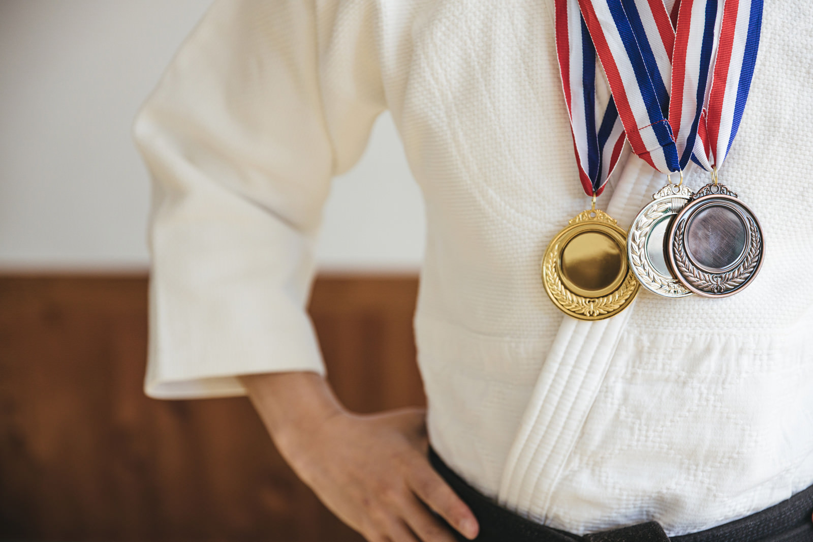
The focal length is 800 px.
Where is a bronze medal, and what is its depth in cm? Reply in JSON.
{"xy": [715, 242], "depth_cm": 53.0}
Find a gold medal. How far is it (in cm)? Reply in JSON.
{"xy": [589, 268], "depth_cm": 55.3}
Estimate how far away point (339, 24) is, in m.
0.650
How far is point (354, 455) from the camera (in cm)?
79.7
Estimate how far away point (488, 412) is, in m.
0.617
